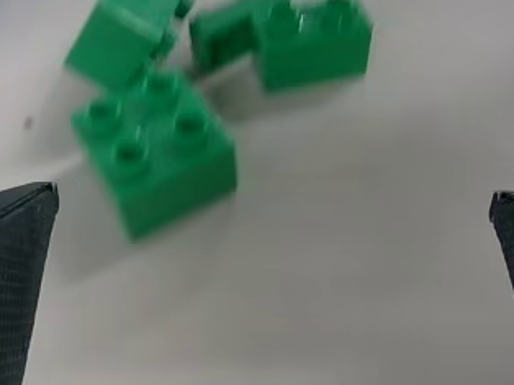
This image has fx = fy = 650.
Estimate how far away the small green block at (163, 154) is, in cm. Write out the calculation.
Actual span ≈ 3.5 cm
Opposite edges: (130, 90), (191, 209)
Span in pixels = √((191 - 130)² + (209 - 90)²) = 134 px
Distance = focal length · actual span / span in pixels = 650 · 3.5 / 134 = 17.0 cm
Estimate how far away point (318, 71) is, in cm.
18.2
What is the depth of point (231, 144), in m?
0.155
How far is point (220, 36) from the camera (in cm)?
18.7
